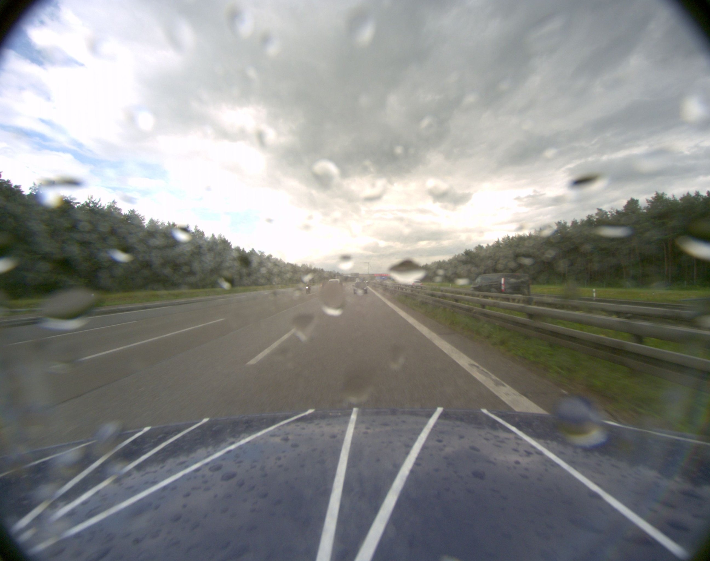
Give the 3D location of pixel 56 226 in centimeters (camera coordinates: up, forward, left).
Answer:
(654, 2855, 3434)

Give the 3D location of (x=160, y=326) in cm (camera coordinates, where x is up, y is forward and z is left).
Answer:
(-172, 993, 781)

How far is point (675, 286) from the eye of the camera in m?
36.9

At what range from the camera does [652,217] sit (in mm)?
38448

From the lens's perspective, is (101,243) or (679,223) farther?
(679,223)

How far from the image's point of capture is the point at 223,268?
5967 cm

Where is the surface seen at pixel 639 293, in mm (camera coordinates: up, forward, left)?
(-1324, 31416, -35677)

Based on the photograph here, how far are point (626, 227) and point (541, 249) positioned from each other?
19.3 meters

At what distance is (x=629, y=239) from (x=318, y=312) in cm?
5683

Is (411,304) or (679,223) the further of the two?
(679,223)

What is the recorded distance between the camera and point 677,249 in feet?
138

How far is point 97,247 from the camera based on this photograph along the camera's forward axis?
30390 mm

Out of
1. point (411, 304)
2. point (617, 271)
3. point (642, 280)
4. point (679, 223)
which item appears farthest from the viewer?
point (617, 271)

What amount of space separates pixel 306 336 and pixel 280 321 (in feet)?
10.4

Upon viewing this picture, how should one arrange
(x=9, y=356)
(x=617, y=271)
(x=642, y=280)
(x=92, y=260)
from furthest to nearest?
(x=617, y=271) > (x=642, y=280) > (x=92, y=260) > (x=9, y=356)

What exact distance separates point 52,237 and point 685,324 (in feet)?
150

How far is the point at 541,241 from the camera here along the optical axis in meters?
61.9

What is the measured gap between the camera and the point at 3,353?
636cm

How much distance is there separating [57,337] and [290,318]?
7.57 metres

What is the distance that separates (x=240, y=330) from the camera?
8.56 meters

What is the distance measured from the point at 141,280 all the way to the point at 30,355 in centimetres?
5078

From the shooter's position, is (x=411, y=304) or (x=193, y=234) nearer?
(x=411, y=304)

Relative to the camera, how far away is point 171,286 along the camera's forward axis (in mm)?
45952
